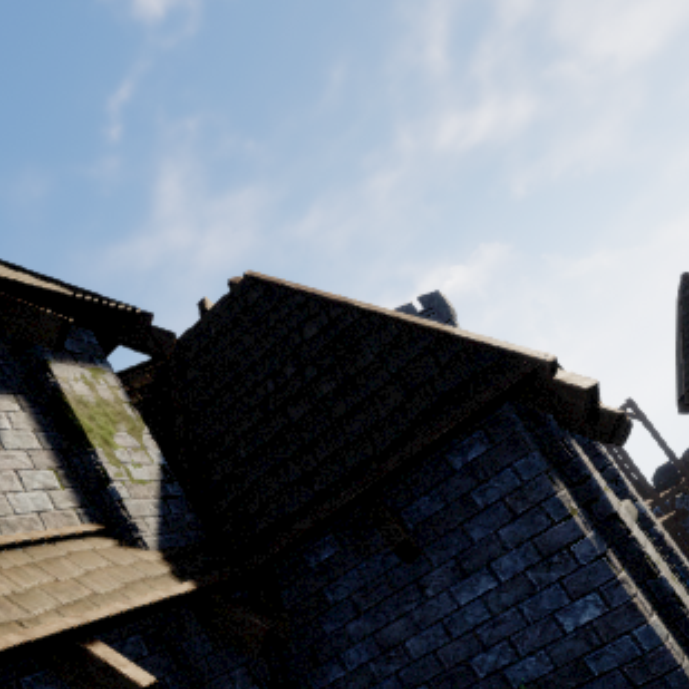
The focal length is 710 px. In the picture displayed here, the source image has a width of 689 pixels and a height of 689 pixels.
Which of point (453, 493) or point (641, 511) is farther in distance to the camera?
point (641, 511)

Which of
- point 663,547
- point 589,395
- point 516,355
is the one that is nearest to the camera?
point 589,395

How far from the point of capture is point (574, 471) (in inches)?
237

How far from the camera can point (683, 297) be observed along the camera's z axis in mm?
26088

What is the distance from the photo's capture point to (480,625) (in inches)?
218

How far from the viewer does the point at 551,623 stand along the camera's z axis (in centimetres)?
535

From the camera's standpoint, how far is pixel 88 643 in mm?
4024

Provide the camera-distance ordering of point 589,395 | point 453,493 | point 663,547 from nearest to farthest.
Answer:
point 589,395
point 453,493
point 663,547

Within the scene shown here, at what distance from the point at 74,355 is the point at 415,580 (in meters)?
3.76

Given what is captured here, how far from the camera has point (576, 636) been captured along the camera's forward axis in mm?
5270

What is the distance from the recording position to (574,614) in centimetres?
530

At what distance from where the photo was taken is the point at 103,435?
613 cm

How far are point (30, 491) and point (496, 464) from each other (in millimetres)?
3656

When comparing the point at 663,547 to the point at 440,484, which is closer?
the point at 440,484

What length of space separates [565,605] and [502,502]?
0.90 m

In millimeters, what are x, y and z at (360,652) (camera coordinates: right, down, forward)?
(143, 2706, 5872)

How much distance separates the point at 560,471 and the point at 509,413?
2.27 ft

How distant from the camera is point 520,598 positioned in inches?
215

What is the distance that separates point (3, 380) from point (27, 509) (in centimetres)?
133

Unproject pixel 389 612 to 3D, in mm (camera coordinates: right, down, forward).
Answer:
(385, 2314, 5832)

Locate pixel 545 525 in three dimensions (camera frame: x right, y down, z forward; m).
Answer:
(1.55, 1.44, 5.48)

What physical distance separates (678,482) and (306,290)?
146 feet

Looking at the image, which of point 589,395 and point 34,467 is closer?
point 589,395
